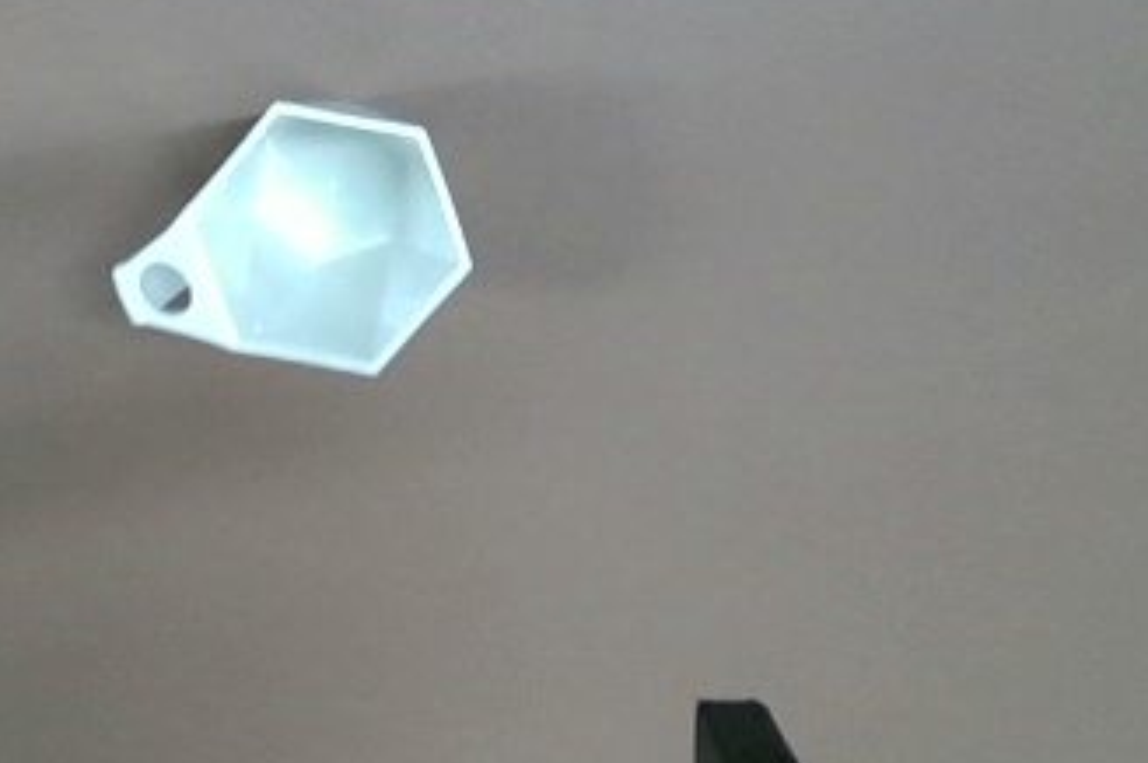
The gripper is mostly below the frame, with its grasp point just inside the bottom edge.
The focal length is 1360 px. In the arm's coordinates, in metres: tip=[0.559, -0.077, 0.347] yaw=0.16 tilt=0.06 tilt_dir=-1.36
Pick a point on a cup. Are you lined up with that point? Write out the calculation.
Cup: at (337, 243)
Spot straight below the gripper: (344, 251)
Error right in the image ≈ -0.003 m
Error up in the image ≈ 0.002 m
Image right, in the arm's axes = (cos(yaw), sin(yaw)) = (cos(0.16), sin(0.16)) = (0.987, 0.159)
Image up, in the arm's axes = (-sin(yaw), cos(yaw)) = (-0.159, 0.987)
Move = error right × image right + error up × image up = -0.003 × (0.987, 0.159) + 0.002 × (-0.159, 0.987) = (-0.003, 0.001) m
Goal = tip + move = (0.559, -0.077) + (-0.003, 0.001) = (0.556, -0.076) m
Length of the move = √((-0.003)² + 0.001²) = 0.003 m
Lined up (within 0.02 m)? 0.003 < 0.02, so yes
